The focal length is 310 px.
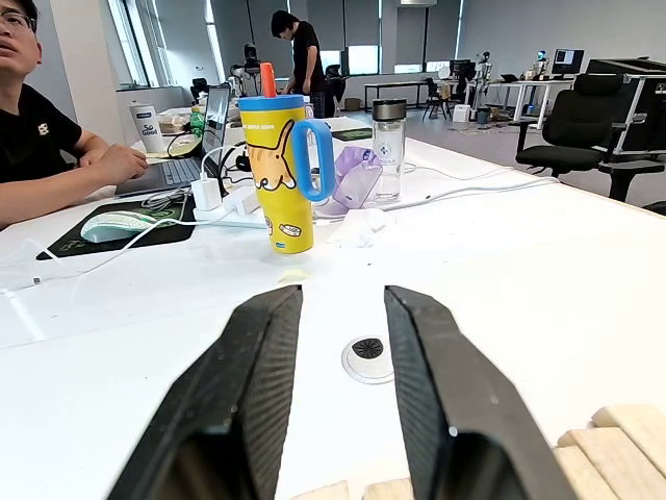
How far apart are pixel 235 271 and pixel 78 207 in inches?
19.05

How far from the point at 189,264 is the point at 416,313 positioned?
16.03 inches

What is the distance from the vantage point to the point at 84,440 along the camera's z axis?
21.8cm

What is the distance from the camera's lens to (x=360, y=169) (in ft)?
1.673

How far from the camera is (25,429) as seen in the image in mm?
225

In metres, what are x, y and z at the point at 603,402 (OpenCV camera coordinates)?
(0.183, 0.091, 0.219)

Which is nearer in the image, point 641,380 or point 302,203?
point 641,380

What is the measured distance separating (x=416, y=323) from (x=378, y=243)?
0.373 meters

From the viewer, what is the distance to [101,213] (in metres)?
0.604

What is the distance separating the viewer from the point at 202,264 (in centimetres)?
41.5

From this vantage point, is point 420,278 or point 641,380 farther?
point 420,278

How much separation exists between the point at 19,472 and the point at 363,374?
0.240 meters

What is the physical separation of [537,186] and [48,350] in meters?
0.729

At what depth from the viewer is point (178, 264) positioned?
1.372ft

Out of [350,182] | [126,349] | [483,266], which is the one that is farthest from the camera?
[350,182]

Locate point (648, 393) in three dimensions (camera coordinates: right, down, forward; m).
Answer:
(0.219, 0.086, 0.220)

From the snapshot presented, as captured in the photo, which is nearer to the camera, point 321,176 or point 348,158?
point 321,176

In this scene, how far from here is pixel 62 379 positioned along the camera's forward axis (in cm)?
26.3

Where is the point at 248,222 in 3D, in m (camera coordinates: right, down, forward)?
(-0.144, -0.078, 0.497)

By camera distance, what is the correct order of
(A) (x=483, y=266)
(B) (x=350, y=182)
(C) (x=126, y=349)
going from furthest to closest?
1. (B) (x=350, y=182)
2. (A) (x=483, y=266)
3. (C) (x=126, y=349)

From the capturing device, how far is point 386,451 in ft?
0.662

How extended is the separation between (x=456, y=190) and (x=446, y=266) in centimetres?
26.4

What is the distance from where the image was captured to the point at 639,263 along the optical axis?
14.02 inches
